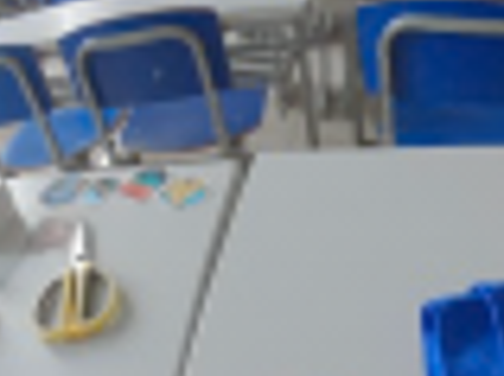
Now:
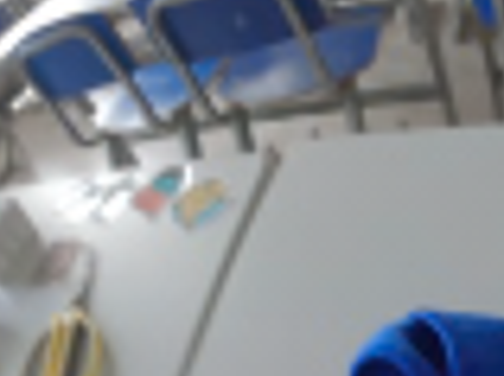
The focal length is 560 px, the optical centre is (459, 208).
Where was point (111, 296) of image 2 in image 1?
[112, 256]
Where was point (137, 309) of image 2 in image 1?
[143, 262]
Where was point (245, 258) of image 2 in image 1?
[236, 225]
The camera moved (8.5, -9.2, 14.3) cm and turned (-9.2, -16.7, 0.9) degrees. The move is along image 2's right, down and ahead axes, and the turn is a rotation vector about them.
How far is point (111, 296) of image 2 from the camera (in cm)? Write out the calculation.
Match in image 1: (112, 256)
Lens distortion: too large to triangulate
Depth: about 34.2 cm
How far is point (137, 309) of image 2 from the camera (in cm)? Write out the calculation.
Match in image 1: (143, 262)
Lens distortion: too large to triangulate
Depth: about 32.9 cm
